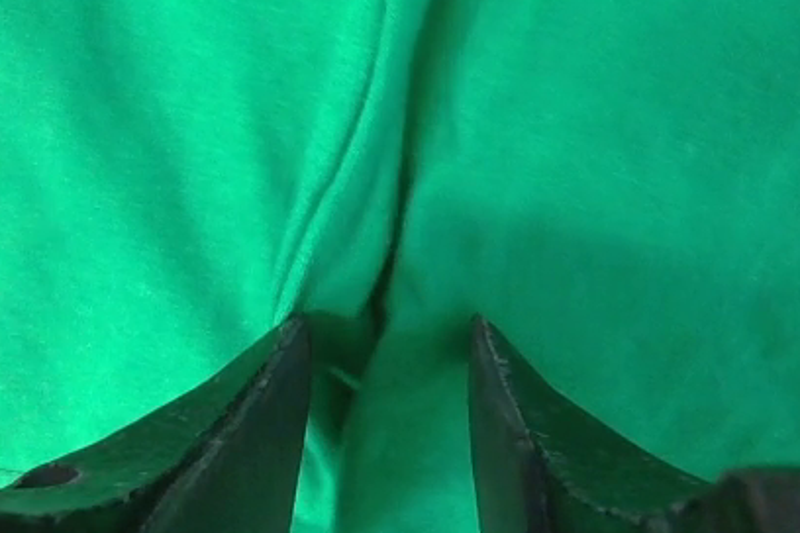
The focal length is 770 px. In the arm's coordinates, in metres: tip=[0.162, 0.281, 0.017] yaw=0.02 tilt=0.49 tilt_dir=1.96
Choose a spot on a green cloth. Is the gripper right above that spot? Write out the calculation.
Green cloth: pixel (636, 71)
Where the gripper would land: (386, 339)
Offset right in the image ≈ 0.041 m
Offset up in the image ≈ 0.052 m
Image right, in the arm's axes = (cos(yaw), sin(yaw)) = (cos(0.02), sin(0.02)) = (1.000, 0.020)
Image up, in the arm's axes = (-sin(yaw), cos(yaw)) = (-0.020, 1.000)
Move = offset right × image right + offset up × image up = 0.041 × (1.000, 0.020) + 0.052 × (-0.020, 1.000) = (0.040, 0.053) m
Target = tip + move = (0.162, 0.281) + (0.040, 0.053) = (0.202, 0.334) m
Length of the move = √(0.040² + 0.053²) = 0.066 m
Lined up (within 0.02 m)? 0.066 ≥ 0.02, so no
